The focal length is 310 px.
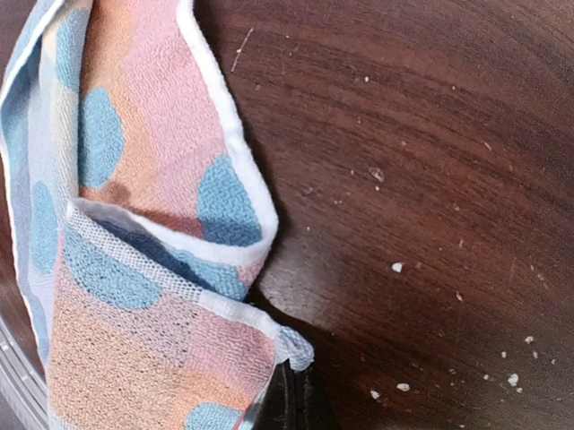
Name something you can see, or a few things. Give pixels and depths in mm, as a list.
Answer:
- blue towel [135,233]: 96 mm

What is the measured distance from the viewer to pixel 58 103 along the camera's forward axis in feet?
0.33

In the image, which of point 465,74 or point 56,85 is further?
point 56,85

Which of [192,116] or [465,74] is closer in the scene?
[465,74]

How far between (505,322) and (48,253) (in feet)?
0.61

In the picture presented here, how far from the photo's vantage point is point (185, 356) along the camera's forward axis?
9.5 centimetres

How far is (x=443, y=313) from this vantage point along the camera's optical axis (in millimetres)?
81

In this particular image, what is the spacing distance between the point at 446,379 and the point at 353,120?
0.09 m

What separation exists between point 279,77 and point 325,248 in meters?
0.06

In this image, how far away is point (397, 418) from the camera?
8.4 cm

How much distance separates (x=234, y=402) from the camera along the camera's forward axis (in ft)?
0.31

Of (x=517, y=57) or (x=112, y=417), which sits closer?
(x=517, y=57)

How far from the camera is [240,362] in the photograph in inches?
3.63

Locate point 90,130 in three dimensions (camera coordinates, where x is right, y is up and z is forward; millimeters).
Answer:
(-87, 36, 108)

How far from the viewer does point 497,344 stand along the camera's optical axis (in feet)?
0.25

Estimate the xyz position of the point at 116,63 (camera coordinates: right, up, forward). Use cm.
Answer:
(-7.4, 6.3, 10.3)

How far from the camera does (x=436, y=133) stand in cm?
8.0

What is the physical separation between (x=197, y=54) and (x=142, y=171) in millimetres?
47
